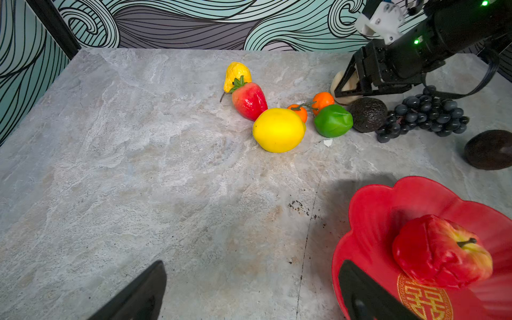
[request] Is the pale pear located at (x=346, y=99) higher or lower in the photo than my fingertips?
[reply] higher
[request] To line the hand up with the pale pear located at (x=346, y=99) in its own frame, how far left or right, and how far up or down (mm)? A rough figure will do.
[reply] 192 right / 37 up
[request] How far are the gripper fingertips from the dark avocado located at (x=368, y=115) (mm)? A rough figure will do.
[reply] 319
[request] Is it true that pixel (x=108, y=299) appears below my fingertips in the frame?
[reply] yes
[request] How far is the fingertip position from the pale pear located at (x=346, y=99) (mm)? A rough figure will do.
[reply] 367
